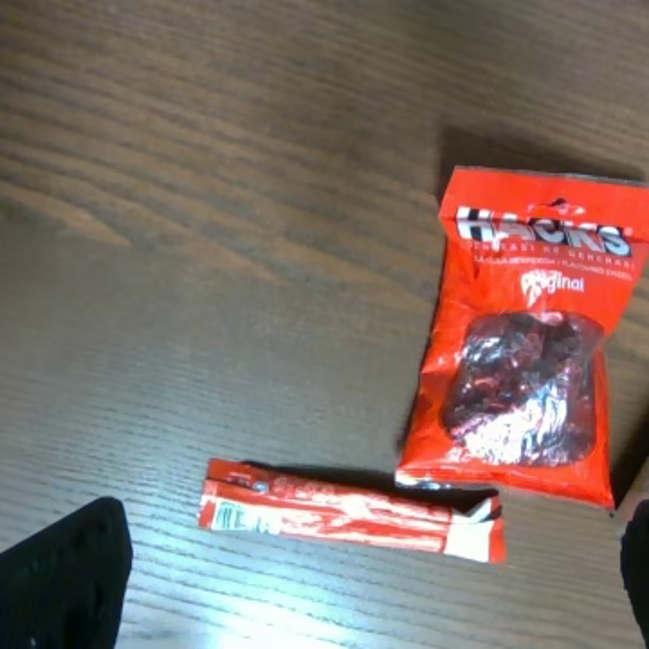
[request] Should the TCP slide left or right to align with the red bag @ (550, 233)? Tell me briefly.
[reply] The red bag @ (550, 233)? right.
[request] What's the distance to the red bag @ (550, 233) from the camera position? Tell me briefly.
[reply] Looks like 27.8 cm.
